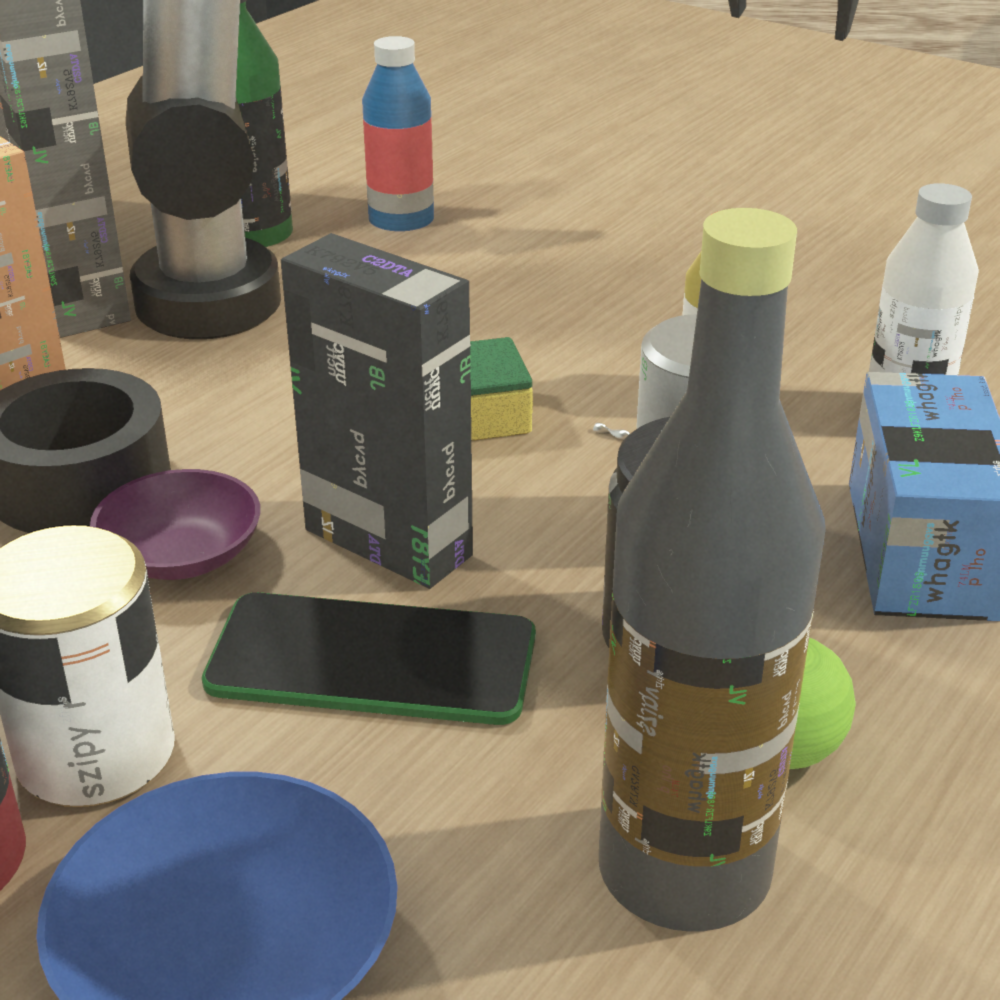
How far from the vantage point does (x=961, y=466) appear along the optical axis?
2.544 ft

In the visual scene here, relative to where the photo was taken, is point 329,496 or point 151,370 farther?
point 151,370

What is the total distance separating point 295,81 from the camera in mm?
1467

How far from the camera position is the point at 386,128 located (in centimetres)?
114.1

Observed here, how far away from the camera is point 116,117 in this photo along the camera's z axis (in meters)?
1.39

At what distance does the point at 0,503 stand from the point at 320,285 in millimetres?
246

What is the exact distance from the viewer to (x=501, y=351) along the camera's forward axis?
0.95 metres

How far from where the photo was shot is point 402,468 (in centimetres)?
78.3

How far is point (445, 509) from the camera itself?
2.628ft

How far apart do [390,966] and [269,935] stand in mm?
52

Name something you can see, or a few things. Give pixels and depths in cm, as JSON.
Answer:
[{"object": "box", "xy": [382, 404], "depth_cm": 76.9}]

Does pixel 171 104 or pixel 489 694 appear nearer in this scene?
pixel 489 694

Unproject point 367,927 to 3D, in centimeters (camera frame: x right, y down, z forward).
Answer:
(-5.4, 17.3, 61.0)

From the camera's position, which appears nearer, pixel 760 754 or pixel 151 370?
pixel 760 754

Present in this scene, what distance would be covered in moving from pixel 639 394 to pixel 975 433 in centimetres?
17.9

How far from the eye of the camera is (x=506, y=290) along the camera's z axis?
1.11 meters

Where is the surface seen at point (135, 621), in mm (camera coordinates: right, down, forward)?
(-157, 52, 650)

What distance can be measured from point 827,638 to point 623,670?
243 mm
